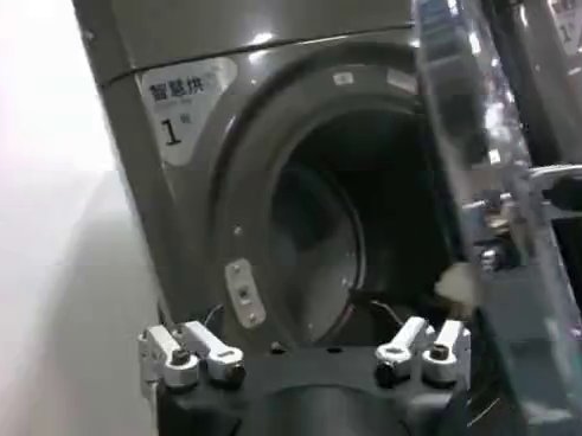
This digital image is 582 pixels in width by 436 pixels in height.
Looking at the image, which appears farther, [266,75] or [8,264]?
[8,264]

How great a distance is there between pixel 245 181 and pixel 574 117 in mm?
688

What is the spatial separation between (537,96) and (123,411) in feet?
4.28

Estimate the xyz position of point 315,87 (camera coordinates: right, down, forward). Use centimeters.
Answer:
(3.5, -18.4, 55.4)

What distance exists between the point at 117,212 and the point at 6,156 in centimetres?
33.2

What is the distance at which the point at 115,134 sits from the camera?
489 mm

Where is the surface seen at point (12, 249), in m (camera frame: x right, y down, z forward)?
(-0.773, 0.087, 1.061)

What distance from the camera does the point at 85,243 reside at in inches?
44.89

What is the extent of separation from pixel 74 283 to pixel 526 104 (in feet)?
3.98

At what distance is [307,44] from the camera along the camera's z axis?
54.8cm

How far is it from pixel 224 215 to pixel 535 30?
0.72m

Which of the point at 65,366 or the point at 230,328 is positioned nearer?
the point at 230,328

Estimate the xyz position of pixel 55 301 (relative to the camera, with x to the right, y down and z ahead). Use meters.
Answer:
(-0.669, 0.237, 1.086)

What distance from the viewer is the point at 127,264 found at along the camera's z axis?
3.858ft

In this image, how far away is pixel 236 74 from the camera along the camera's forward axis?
512 mm

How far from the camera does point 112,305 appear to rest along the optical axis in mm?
1142

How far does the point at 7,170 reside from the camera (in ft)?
3.54

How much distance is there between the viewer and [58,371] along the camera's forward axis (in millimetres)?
1066

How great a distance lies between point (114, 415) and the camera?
1105 millimetres

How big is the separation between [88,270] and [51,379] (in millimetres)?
310

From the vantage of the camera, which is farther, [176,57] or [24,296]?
[24,296]
